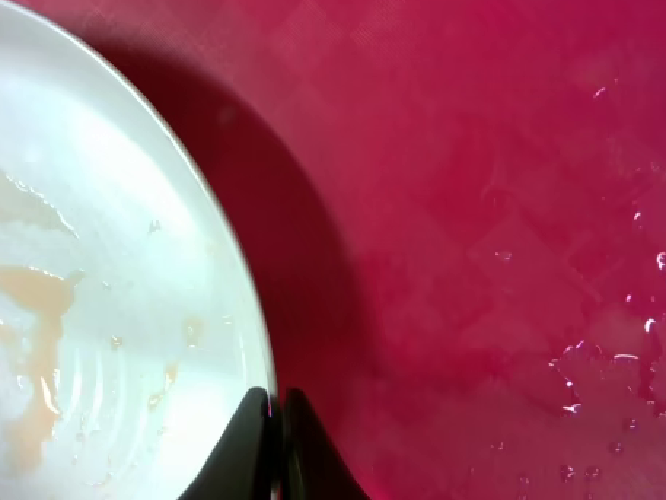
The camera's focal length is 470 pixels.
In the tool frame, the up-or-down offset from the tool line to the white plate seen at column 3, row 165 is 4 centimetres up.
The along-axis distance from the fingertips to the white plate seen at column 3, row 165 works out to 5 centimetres.
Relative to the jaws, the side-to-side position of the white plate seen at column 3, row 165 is 7 centimetres left.
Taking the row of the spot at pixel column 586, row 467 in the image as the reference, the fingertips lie above it.
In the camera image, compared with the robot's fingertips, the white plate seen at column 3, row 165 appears higher.
